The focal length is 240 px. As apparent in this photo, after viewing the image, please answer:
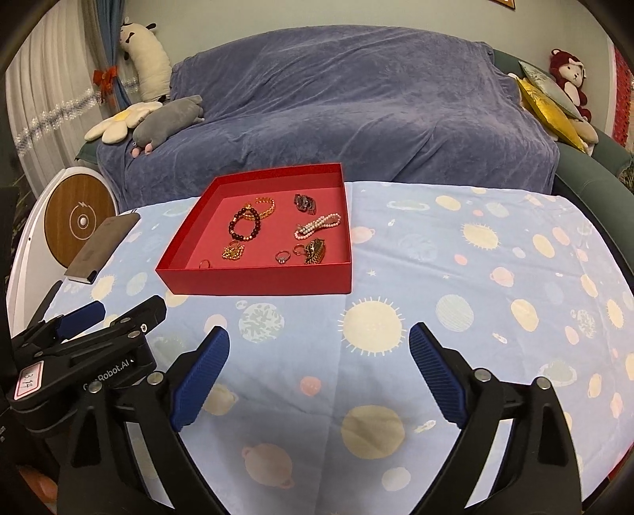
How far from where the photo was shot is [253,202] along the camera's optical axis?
429 mm

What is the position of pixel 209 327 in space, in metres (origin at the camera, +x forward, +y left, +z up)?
(0.254, 0.124, -0.080)

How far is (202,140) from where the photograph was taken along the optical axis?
83.7cm

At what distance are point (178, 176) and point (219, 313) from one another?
87.1cm

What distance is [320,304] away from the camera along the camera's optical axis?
0.265 meters

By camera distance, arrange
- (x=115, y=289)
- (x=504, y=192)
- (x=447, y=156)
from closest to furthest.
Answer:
(x=115, y=289) → (x=504, y=192) → (x=447, y=156)

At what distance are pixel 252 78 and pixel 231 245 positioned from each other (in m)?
1.176

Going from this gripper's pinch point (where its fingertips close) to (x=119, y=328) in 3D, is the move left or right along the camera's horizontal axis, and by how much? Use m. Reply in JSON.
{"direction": "left", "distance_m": 0.100}

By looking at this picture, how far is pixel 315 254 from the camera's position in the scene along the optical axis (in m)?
0.303

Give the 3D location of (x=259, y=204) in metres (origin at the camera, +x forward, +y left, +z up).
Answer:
(0.422, 0.103, 0.095)

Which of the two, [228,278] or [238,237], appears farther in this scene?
[238,237]

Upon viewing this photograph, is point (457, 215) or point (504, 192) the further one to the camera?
point (504, 192)

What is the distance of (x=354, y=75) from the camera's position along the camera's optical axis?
3.048ft

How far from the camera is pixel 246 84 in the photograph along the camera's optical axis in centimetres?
103.8

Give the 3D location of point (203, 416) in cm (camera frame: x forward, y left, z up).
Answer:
(18.0, 10.9, -15.3)

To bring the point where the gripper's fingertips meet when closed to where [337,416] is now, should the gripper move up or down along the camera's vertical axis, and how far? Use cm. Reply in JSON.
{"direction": "down", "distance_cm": 10.0}

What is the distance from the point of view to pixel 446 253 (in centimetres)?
29.5

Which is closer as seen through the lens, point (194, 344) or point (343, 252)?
point (194, 344)

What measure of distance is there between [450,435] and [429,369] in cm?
14.7

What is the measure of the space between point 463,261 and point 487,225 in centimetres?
11.0

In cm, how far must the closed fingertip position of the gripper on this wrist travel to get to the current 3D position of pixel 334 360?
10.8

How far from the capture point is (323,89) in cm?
96.4

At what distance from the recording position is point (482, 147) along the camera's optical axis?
0.699m

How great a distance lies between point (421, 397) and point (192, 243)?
364mm

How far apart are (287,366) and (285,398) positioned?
1.27 inches

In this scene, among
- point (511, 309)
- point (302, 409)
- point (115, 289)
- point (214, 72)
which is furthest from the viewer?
point (214, 72)

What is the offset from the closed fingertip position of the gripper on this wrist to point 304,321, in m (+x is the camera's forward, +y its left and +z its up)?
(0.122, 0.014, -0.031)
